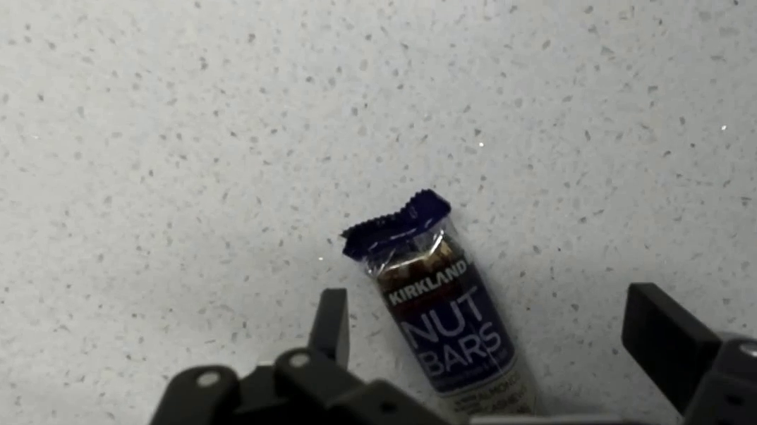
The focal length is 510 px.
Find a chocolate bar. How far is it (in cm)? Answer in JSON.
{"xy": [404, 245], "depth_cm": 18.4}
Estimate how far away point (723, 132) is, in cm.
18.1
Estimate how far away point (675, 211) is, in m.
0.189
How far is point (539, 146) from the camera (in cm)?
18.7
